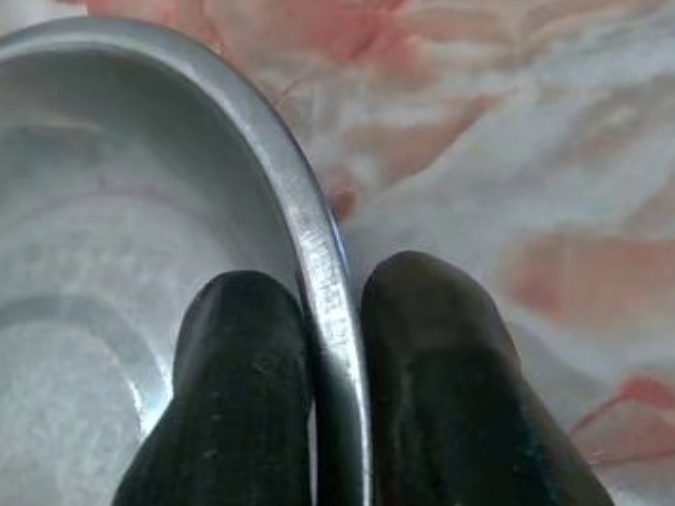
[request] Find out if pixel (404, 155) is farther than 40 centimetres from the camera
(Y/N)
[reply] N
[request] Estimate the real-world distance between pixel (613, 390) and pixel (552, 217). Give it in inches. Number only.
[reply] 1.4
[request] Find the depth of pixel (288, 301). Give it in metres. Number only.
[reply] 0.088
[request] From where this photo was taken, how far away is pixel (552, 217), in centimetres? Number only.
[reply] 15.5
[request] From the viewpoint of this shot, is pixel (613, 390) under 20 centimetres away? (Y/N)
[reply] Y
